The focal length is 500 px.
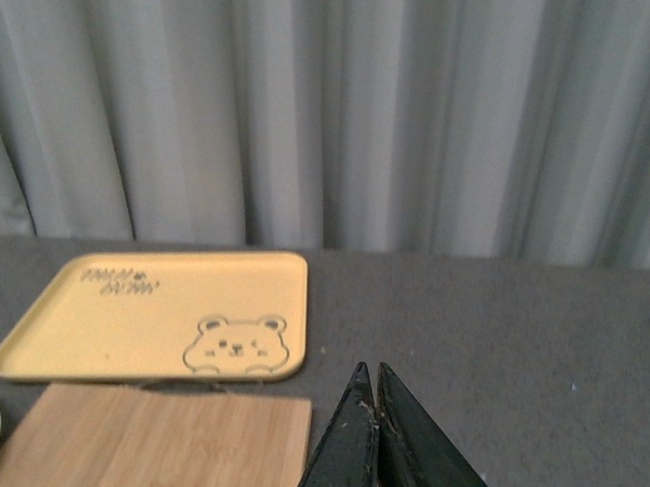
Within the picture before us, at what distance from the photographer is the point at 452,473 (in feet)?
0.225

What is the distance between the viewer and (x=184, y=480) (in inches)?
14.07

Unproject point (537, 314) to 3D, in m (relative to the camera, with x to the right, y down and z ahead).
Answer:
(0.244, 0.082, 0.571)

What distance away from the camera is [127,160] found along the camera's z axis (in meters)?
0.682

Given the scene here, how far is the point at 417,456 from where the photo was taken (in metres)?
0.072

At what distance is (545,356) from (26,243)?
69.8 cm

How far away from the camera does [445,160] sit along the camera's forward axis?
0.679m

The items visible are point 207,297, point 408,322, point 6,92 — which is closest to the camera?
point 408,322

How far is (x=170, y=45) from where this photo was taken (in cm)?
57.1

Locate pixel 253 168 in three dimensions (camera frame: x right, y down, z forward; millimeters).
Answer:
(-98, -103, 690)

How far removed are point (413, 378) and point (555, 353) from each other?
15.7cm

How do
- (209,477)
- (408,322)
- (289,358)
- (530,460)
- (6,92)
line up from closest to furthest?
(209,477) < (530,460) < (289,358) < (408,322) < (6,92)

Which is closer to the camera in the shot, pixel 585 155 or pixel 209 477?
pixel 209 477

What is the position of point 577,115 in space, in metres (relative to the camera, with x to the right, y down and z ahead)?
(0.309, -0.156, 0.617)

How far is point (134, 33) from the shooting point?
583 millimetres

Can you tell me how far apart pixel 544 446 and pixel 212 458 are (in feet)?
0.891

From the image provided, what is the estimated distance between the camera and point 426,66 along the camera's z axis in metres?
0.614

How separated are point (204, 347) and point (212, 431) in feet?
0.418

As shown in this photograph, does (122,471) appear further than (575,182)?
No

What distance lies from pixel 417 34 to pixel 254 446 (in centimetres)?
47.5

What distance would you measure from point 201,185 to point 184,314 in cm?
18.9

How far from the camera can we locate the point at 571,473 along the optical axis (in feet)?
1.268

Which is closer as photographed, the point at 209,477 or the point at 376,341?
the point at 209,477
